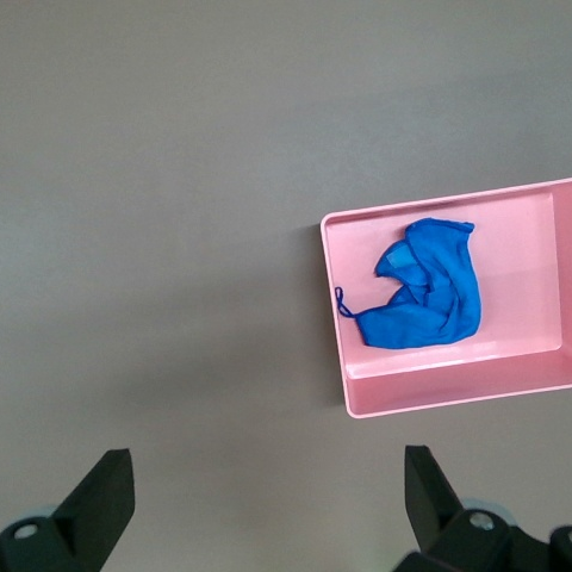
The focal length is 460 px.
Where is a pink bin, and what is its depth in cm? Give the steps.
Location: (541, 250)
Endpoints: (464, 195), (493, 397)
Apparent size = √((493 - 464)² + (397 - 195)²) = 204 px
Real size ≈ 26.1 cm
Depth = focal length × real size / apparent size = 460 × 26.1 / 204 = 58.9 cm
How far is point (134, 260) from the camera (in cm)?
61.9
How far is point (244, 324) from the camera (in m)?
0.633
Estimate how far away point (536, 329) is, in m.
0.632
